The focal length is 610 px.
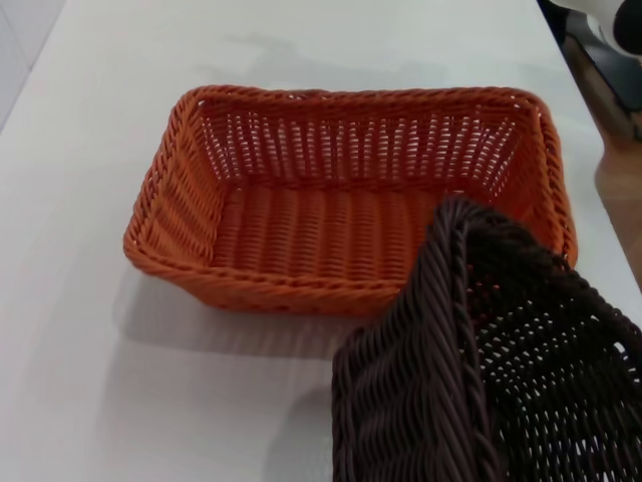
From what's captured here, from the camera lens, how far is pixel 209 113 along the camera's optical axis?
51.0 cm

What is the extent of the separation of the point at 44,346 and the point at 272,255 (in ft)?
0.613

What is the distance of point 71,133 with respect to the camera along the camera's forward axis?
2.060ft

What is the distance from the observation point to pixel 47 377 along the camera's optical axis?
451mm

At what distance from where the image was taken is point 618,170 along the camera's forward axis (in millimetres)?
1660

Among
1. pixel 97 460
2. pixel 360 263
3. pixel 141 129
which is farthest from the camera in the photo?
pixel 141 129

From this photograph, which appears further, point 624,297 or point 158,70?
point 158,70

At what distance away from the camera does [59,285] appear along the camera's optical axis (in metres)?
0.504

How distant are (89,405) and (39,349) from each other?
2.64 inches

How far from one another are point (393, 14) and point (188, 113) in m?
0.353

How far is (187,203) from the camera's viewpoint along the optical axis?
48.7 centimetres

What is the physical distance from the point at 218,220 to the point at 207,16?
34.6 cm

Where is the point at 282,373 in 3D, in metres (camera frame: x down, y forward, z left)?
(0.094, 0.442, 0.023)

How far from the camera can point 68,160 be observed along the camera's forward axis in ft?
1.975

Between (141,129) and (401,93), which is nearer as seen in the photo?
(401,93)

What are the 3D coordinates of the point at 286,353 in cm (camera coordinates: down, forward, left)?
(8.2, 45.1, 2.1)

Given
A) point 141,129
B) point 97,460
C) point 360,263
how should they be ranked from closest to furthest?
point 97,460
point 360,263
point 141,129

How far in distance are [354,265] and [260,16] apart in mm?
401

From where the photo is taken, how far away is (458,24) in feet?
2.333

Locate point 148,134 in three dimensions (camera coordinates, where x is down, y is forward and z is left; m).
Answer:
(-0.111, 0.621, 0.167)

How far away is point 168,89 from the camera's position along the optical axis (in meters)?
0.667

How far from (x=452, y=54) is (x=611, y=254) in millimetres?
296

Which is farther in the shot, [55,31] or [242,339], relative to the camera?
[55,31]
